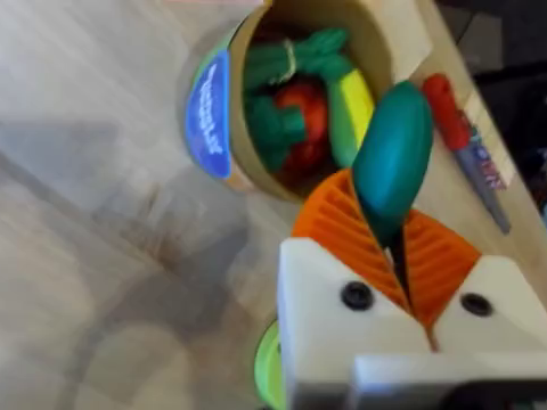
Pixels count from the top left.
Measured from the camera, the surface at (178, 40) sits behind the blue oval label at (211, 120) by 5.8 centimeters.
Measured from the camera, the surface at (334, 92) is 30.6 centimeters away.
As far as I can tell, the surface at (475, 31) is 152.4 centimeters from the camera.
Checking the surface at (189, 350) against the surface at (19, 125), the one with less depth is the surface at (19, 125).
